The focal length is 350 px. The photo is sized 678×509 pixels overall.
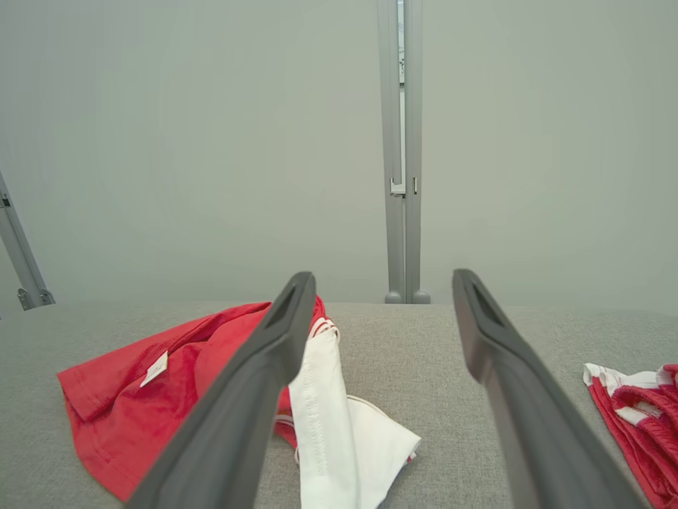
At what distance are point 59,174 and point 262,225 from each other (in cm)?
52.1

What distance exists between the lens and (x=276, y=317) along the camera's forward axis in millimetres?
94

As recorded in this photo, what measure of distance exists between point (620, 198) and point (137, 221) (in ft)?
3.547

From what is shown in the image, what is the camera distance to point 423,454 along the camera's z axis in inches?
10.21

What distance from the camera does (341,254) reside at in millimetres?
802

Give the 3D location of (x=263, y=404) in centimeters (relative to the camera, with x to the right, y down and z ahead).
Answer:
(-1.6, 3.2, 7.4)

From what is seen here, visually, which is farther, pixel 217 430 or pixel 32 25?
pixel 32 25

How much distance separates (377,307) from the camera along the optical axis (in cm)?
50.6

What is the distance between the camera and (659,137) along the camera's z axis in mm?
589

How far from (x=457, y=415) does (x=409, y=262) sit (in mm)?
511

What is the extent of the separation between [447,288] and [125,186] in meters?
0.794

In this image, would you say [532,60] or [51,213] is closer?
[532,60]

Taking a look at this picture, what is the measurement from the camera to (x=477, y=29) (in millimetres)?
604

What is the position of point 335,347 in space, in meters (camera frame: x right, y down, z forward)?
(-0.002, 0.071, 0.266)

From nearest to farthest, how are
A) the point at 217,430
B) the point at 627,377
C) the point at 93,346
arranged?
the point at 217,430 < the point at 627,377 < the point at 93,346

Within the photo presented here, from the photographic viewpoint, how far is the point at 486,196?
69.7 centimetres

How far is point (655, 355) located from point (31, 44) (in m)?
1.250

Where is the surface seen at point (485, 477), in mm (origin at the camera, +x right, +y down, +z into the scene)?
(105, 160, 238)

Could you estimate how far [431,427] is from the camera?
11.06 inches

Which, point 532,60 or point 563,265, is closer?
point 532,60

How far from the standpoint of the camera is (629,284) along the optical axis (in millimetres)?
690

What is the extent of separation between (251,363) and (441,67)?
70.8cm

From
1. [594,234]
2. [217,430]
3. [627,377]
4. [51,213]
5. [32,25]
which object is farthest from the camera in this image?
[51,213]
